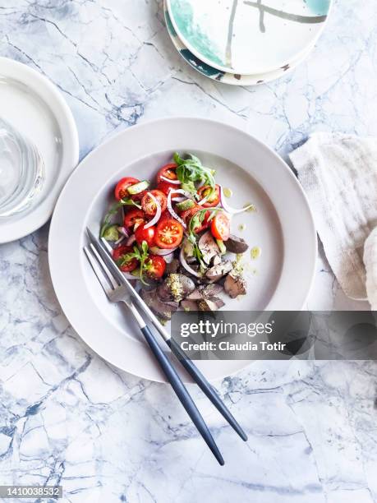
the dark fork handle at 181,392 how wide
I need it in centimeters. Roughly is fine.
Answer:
1 cm
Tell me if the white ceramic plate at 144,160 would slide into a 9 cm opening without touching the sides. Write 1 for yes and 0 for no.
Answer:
0
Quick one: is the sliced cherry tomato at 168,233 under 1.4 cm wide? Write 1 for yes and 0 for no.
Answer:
0
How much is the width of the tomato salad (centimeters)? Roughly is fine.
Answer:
12 cm
